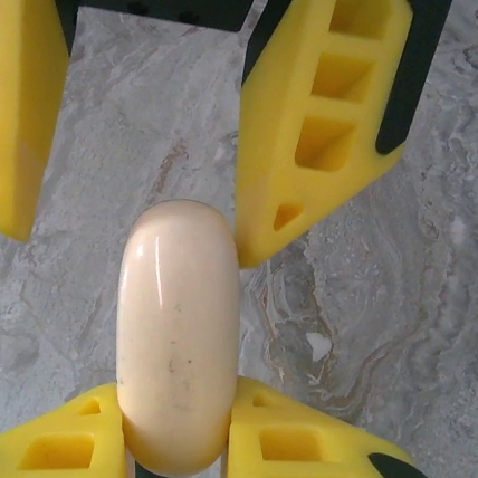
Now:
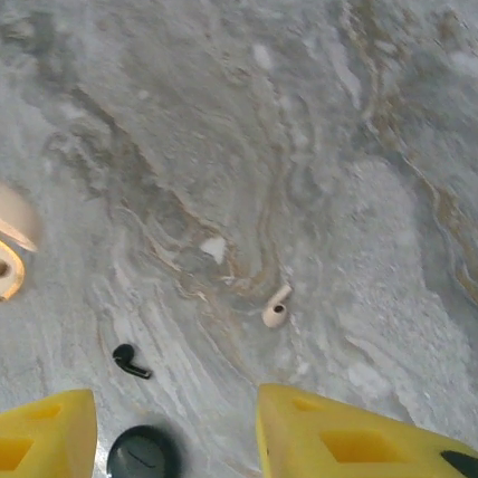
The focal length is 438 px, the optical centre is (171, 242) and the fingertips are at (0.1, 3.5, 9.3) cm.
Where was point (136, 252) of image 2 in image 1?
[248, 290]
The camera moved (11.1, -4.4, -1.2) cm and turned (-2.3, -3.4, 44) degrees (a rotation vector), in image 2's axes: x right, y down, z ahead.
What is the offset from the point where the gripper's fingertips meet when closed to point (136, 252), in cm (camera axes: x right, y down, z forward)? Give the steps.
Same point in image 1: (248, 290)
Lens distortion: small
With the camera's turn undone = (248, 290) rotated by (2.3, 3.4, -44) degrees = (278, 197)
Shift in x = 278 - 136 = 142 px
Pixels from centre = 278 - 171 = 107 px
Depth = (focal length · move right - pixels from centre · move ahead) / shift = (438 · 11.1 - 107 · (-1.2)) / 142 = (4861.8 - (-128.4)) / 142 = 4990.2 / 142 = 35.1 cm
Right of the camera = (x - centre x) · depth / focal length = (136 - 171) · 35.1 / 438 = -2.8 cm
Down from the camera = (y - centre y) · depth / focal length = (252 - 242) · 35.1 / 438 = 0.8 cm
Offset = (right, down, depth) - fingertips = (-2.8, 0.8, 35.1) - (0.1, 3.5, 9.3) = (-2.9, -2.7, 25.8) cm
Would the fingertips close on that exact spot? no
